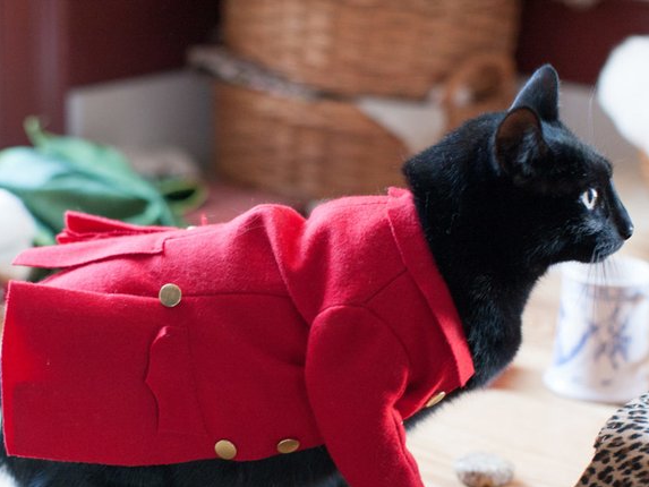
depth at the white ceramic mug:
1.3 m
